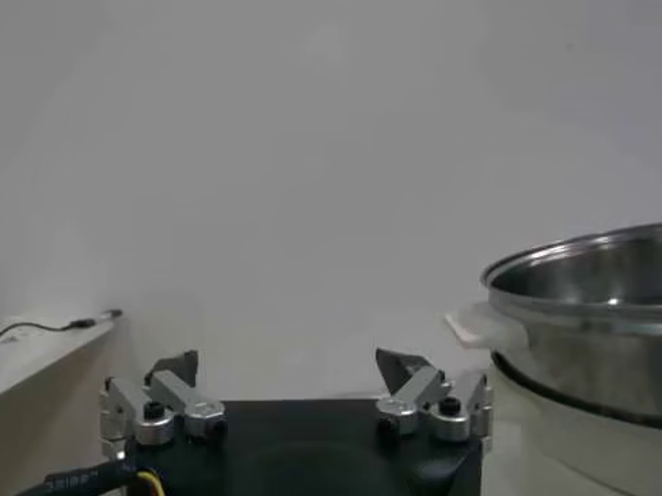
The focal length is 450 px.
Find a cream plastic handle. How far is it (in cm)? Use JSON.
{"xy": [484, 329], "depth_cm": 33.8}
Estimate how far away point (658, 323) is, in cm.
24.2
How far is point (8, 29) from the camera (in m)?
0.737
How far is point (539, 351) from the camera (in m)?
0.311
